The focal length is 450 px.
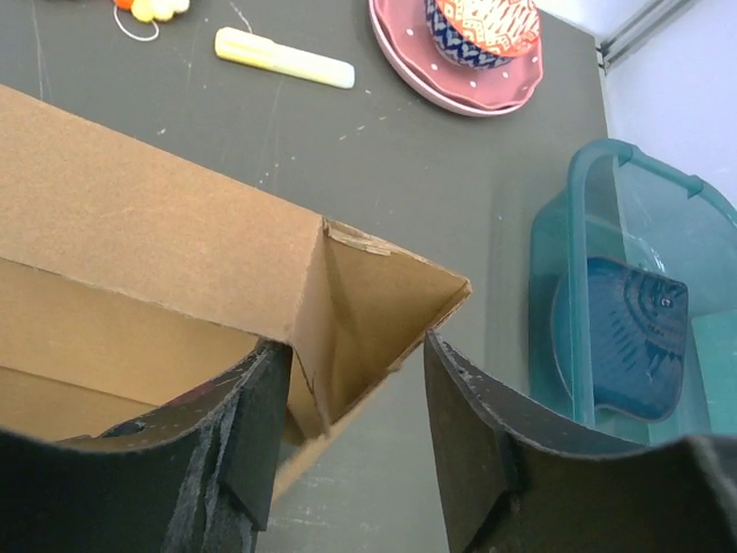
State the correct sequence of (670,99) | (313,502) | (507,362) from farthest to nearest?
(670,99) → (507,362) → (313,502)

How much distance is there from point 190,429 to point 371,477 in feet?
0.897

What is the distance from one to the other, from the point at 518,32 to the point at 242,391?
432 millimetres

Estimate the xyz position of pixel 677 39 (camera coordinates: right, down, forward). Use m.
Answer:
(0.392, -0.305, 0.566)

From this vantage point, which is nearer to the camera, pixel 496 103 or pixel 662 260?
pixel 496 103

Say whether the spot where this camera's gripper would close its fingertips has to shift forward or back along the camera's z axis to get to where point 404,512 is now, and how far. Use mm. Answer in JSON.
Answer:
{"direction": "forward", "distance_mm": 170}

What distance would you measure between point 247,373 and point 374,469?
0.245 metres

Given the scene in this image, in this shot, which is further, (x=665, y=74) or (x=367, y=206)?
(x=665, y=74)

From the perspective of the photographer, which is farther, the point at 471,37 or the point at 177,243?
the point at 471,37

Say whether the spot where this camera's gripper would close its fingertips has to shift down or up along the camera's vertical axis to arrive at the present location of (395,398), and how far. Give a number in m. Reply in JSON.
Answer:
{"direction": "down", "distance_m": 0.069}

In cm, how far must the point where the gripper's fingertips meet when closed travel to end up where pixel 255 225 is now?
5.0

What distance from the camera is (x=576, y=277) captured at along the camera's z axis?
0.336 m

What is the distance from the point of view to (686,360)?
44.9cm

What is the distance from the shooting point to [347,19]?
0.435m

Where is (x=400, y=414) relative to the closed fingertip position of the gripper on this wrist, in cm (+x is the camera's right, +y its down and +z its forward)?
(2.8, 8.0, 19.1)

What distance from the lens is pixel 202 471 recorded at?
6.6 centimetres

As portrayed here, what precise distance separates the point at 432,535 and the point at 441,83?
0.388 metres

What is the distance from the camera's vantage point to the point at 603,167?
1.358 ft

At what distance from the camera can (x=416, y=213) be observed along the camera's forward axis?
400mm

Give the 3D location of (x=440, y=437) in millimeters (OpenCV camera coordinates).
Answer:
(18, 40, 114)

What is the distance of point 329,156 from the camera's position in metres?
0.381

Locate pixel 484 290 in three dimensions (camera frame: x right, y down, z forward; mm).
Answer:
(104, 9, 406)

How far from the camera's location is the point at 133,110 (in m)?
0.325

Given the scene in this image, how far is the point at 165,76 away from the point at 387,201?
0.653 feet

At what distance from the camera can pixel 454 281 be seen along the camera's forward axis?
0.165 metres

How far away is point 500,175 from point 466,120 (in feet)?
0.218

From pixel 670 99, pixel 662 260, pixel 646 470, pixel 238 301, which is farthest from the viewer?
pixel 670 99
